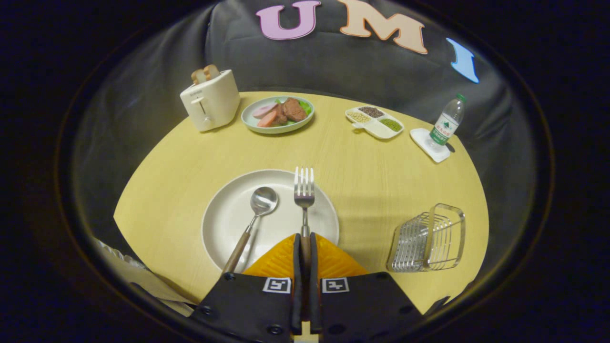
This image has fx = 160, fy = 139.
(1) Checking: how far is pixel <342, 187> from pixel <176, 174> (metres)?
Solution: 0.429 metres
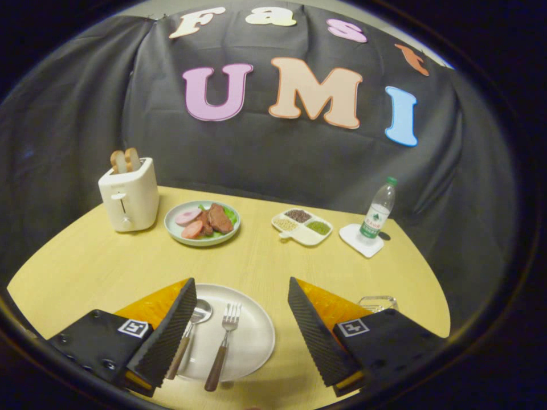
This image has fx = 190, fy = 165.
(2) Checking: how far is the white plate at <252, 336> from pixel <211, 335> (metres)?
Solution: 0.067 metres
